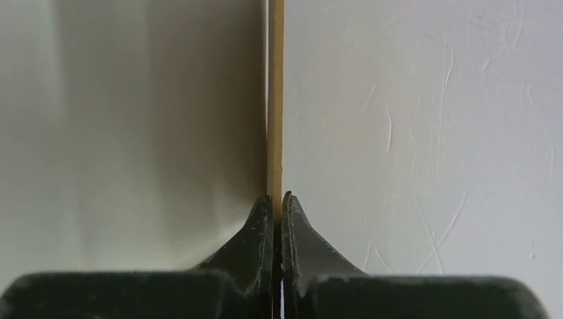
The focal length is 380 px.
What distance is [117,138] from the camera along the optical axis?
0.25m

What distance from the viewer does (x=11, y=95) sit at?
0.627 feet

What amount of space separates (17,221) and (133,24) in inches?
5.73

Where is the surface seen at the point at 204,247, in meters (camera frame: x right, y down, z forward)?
(-0.075, 0.086, 0.366)

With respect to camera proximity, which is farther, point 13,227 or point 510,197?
point 510,197

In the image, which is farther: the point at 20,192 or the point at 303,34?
the point at 303,34

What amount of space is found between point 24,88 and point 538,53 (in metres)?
0.55

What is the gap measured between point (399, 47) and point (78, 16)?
433 millimetres

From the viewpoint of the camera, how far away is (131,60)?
0.859 ft

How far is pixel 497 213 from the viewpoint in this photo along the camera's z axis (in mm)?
526

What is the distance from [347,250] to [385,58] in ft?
1.00

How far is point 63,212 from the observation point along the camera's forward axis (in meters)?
0.22

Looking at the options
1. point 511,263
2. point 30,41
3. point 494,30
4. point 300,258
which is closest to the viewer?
point 300,258

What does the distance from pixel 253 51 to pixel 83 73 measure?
0.835ft

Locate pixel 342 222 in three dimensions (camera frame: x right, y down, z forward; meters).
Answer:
(0.098, 0.101, 0.607)

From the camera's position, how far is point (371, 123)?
1.857ft

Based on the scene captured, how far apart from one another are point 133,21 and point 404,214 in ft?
1.51

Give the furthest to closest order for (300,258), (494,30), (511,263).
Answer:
(511,263) → (494,30) → (300,258)

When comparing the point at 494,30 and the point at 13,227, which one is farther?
the point at 494,30

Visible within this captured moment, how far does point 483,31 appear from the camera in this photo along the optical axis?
49.8 centimetres

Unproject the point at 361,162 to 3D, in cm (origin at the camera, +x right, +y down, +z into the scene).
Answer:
(12.3, 0.6, 58.1)

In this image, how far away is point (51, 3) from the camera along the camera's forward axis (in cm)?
20.7

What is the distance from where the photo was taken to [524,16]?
48.0cm
